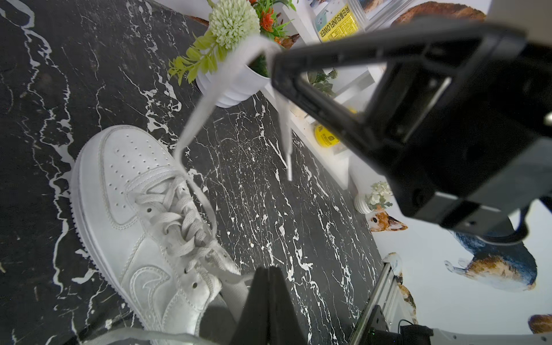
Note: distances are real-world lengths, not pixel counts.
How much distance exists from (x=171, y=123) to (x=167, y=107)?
0.088 ft

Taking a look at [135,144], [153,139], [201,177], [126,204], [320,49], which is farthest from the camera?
[201,177]

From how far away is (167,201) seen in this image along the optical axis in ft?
0.617

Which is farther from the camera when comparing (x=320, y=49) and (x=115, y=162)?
(x=115, y=162)

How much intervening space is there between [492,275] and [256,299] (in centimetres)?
80.7

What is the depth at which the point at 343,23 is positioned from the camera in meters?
0.393

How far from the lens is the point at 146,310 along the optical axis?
16.2 centimetres

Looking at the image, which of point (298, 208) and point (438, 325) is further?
point (438, 325)

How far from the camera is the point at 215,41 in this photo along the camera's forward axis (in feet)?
0.816

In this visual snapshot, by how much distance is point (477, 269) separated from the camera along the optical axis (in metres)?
0.550

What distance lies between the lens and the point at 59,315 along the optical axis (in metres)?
0.167

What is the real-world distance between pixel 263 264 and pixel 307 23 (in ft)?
1.488

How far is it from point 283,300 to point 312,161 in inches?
19.82

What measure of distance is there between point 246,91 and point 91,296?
0.308m

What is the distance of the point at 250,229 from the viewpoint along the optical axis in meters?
0.332

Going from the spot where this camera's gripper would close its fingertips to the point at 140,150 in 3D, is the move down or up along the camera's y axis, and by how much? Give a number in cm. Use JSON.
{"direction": "up", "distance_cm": 6.8}

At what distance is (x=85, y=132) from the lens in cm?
22.2

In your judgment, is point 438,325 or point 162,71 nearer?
point 162,71

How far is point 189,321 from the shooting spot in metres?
0.150

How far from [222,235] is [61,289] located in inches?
6.59

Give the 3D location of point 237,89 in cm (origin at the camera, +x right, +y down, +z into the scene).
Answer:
(-5.4, -12.3, 32.2)

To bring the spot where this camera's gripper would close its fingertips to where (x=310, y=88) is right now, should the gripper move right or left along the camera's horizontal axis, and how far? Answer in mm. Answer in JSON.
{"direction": "right", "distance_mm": 19}

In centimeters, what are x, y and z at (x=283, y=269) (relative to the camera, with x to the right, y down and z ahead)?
(2.4, 17.2, 35.0)

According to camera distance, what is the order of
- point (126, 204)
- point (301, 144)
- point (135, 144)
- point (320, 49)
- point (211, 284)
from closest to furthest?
1. point (320, 49)
2. point (211, 284)
3. point (126, 204)
4. point (135, 144)
5. point (301, 144)

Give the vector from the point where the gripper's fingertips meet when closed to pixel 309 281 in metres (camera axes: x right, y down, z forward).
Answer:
(0.079, 0.162, 0.292)

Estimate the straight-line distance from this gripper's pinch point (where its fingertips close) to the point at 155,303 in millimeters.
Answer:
128

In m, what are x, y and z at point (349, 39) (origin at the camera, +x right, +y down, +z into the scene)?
(0.030, -0.046, 0.073)
